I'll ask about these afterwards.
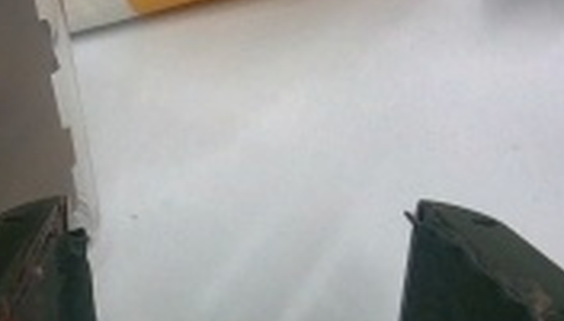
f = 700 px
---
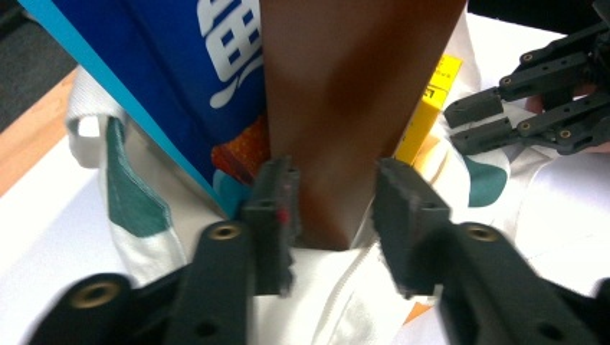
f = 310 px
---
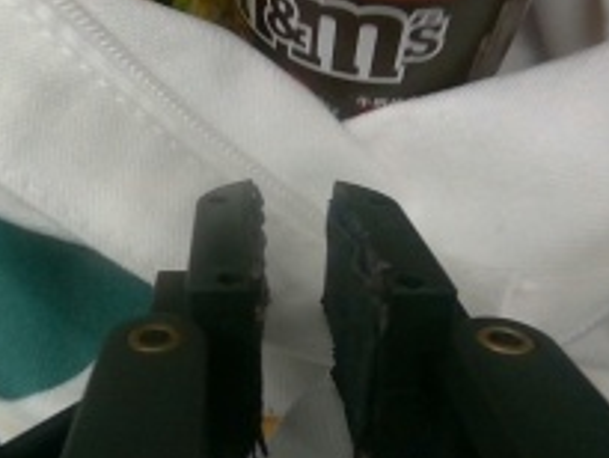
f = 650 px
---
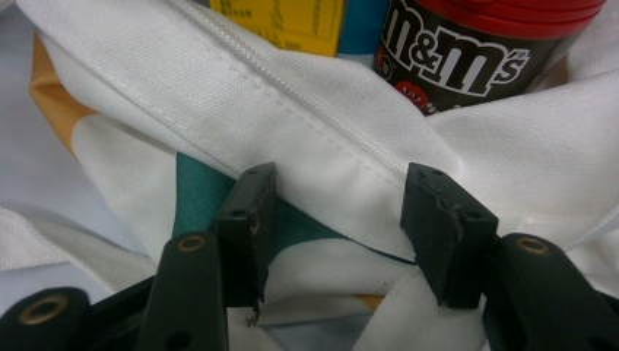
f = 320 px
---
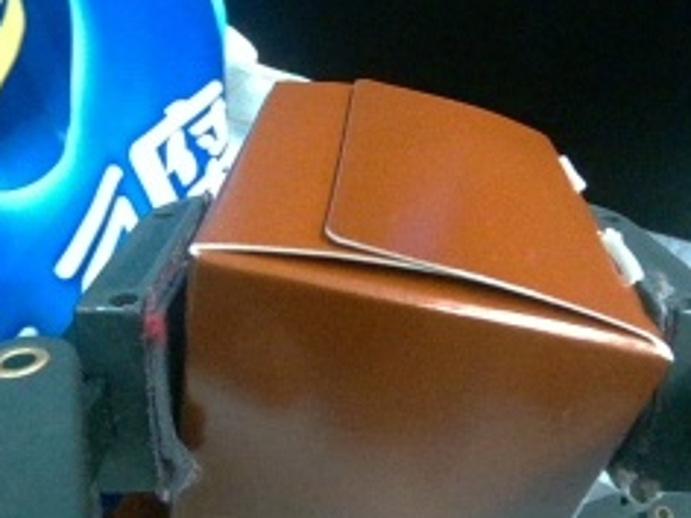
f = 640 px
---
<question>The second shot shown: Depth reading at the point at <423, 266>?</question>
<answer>78 millimetres</answer>
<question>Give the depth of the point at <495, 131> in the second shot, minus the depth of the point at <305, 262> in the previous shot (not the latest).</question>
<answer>116 millimetres</answer>
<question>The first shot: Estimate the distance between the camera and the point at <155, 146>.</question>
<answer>156 millimetres</answer>
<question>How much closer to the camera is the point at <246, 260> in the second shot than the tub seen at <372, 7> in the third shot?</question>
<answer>50 millimetres</answer>
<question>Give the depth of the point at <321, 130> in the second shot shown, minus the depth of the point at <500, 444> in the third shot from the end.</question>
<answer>58 millimetres</answer>
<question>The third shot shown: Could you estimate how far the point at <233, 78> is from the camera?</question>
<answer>106 millimetres</answer>
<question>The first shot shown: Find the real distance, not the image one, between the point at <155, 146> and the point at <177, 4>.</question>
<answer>47 millimetres</answer>
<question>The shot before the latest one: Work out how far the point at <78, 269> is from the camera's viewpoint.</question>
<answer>103 millimetres</answer>
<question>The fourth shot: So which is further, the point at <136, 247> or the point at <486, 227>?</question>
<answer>the point at <136, 247></answer>
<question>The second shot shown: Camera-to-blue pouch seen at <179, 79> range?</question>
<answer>101 millimetres</answer>
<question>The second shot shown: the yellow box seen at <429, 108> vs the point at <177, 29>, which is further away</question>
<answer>the yellow box seen at <429, 108></answer>
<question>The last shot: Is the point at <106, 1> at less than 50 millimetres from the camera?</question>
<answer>nope</answer>
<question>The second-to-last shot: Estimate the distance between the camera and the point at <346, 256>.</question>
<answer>102 millimetres</answer>
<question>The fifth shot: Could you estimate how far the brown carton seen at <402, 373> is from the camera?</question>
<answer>76 millimetres</answer>
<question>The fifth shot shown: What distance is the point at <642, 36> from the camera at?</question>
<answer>463 millimetres</answer>
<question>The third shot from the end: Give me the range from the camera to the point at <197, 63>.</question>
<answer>103 millimetres</answer>
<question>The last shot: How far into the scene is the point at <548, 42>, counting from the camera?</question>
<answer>471 millimetres</answer>
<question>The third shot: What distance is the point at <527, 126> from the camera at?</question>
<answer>102 millimetres</answer>
